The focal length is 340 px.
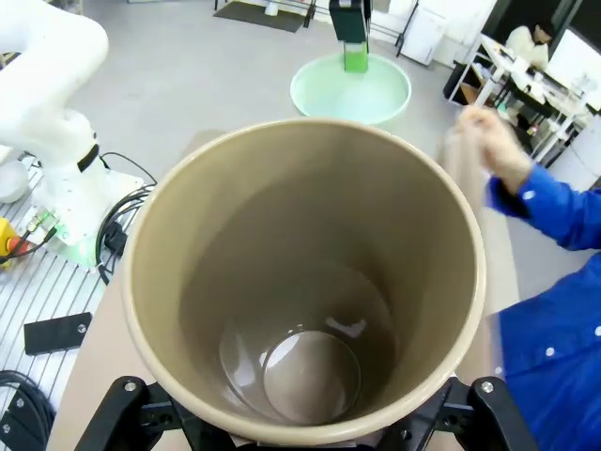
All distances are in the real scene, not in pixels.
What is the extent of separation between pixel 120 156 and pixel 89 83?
0.92 meters

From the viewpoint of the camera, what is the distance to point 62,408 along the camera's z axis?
314 millimetres

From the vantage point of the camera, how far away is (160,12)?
9.153 ft

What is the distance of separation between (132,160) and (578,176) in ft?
10.24

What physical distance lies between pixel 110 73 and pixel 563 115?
3556 millimetres

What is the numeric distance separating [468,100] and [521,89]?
0.74 m

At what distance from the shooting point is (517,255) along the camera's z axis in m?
1.96

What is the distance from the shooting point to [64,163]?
0.45 m

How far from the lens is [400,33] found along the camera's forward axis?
3219 mm

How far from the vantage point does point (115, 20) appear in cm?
257.4

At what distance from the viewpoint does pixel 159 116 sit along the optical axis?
6.221 ft

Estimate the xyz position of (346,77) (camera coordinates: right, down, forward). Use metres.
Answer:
(0.044, -0.165, 0.334)

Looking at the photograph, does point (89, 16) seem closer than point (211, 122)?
No

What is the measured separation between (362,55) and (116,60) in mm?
2696

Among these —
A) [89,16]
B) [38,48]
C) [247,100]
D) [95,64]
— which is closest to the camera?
[38,48]

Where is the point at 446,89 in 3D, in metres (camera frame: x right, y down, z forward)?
(1.358, -1.374, 2.874)

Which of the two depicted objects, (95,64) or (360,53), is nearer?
(360,53)

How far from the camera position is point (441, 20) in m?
2.78

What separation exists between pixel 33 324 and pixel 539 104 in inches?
107.04

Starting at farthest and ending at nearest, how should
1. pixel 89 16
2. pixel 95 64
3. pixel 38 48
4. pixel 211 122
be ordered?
pixel 89 16, pixel 211 122, pixel 95 64, pixel 38 48

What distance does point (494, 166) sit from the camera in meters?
0.41

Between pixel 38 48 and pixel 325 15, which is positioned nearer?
pixel 38 48

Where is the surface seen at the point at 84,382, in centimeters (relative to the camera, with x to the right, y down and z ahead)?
(-28.2, 19.1, 34.2)
